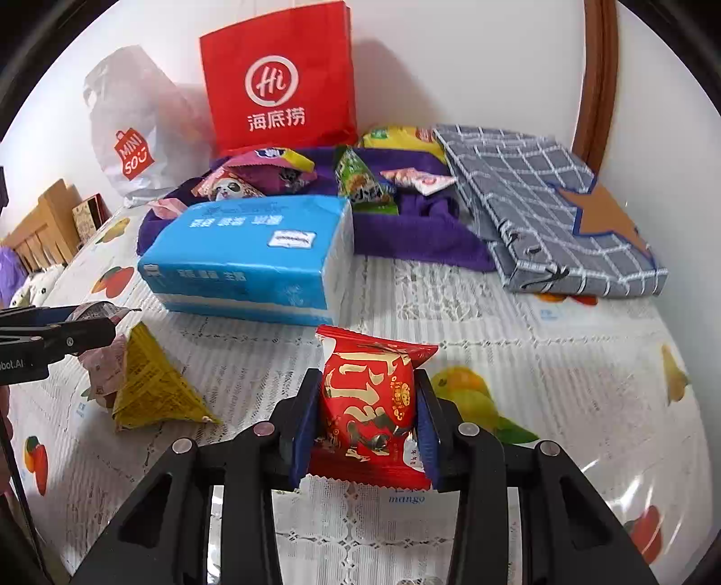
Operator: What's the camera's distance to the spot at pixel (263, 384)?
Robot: It's 15.7 centimeters away.
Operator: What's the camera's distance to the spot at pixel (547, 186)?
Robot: It's 30.2 centimeters away.
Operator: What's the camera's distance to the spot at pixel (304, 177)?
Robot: It's 31.3 centimeters away.
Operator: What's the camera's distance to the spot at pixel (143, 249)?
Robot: It's 25.3 centimeters away.
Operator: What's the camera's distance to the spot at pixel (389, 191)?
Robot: It's 29.3 centimeters away.
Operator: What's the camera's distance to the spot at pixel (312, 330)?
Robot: It's 18.4 centimeters away.
